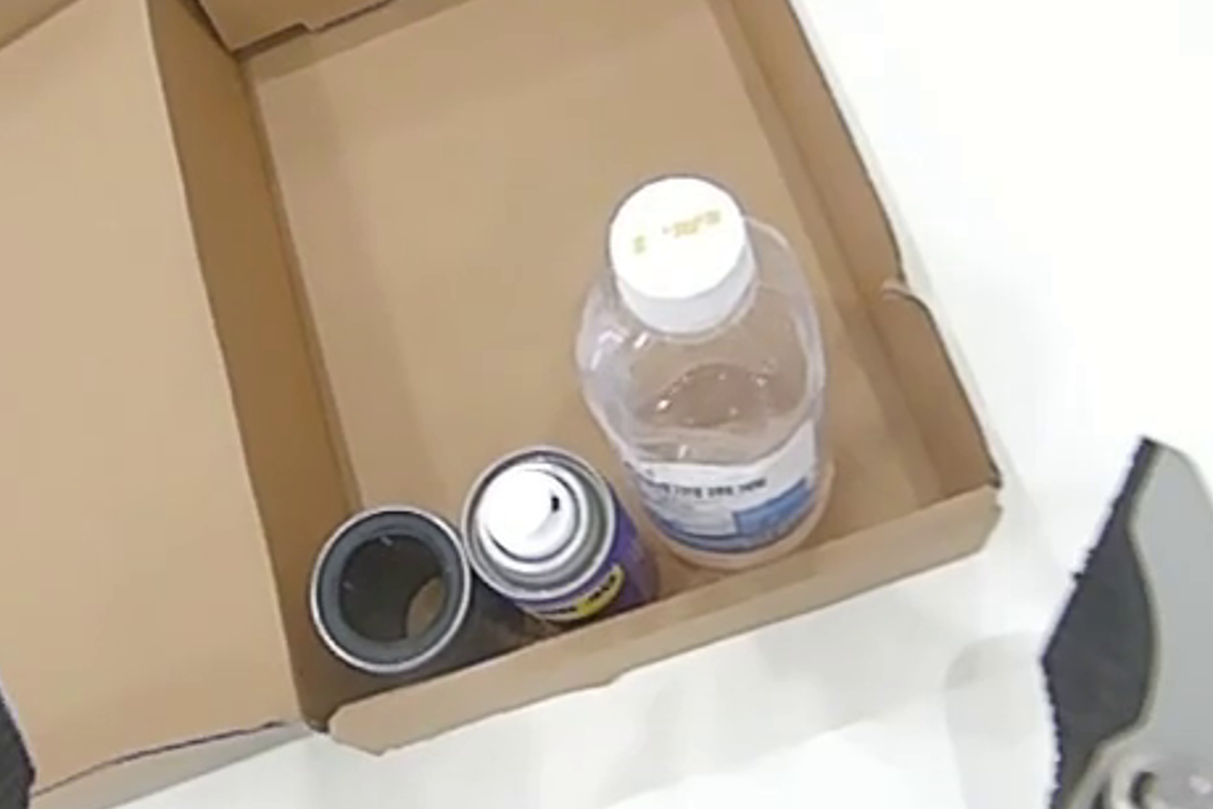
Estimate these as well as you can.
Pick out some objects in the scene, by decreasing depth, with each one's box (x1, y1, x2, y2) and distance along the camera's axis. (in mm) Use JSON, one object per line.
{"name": "spray can", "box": [311, 506, 525, 683], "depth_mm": 388}
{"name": "spray can", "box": [461, 448, 657, 627], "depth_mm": 340}
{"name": "clear plastic bottle", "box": [575, 179, 831, 567], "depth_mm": 291}

